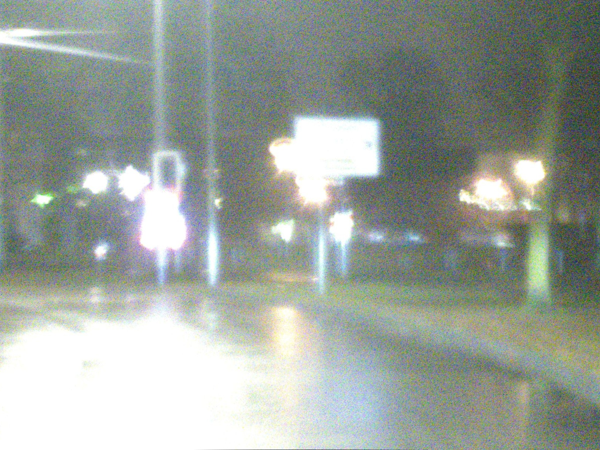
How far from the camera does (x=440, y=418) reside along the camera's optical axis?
994 cm

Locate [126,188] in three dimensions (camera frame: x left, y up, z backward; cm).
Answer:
(415, 88, -3080)

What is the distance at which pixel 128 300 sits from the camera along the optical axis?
3083cm

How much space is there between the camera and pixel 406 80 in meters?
24.7

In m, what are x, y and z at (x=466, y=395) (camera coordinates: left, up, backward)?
(-1.49, -1.52, -11.50)

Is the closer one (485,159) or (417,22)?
(417,22)

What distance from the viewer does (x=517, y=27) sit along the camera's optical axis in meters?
20.2

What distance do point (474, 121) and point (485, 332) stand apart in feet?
28.1

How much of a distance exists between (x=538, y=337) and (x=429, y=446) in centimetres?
799

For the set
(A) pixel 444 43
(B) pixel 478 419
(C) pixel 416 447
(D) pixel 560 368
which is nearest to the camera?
(C) pixel 416 447

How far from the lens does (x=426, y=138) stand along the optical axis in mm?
24916

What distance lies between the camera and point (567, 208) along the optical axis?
19.3 metres

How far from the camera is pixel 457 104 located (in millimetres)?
24696

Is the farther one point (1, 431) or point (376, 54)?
point (376, 54)

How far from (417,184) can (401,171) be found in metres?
0.40

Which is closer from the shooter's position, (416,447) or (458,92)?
(416,447)

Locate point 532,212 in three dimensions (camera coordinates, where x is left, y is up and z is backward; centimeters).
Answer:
(-354, 18, -1959)

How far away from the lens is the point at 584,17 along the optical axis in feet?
64.9

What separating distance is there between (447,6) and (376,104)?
5101 millimetres

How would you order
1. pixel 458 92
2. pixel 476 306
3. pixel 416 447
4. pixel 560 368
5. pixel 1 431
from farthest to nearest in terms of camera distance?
pixel 458 92 → pixel 476 306 → pixel 560 368 → pixel 1 431 → pixel 416 447

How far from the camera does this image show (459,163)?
2459cm

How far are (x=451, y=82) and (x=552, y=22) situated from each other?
14.1ft

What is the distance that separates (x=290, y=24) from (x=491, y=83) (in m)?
4.00
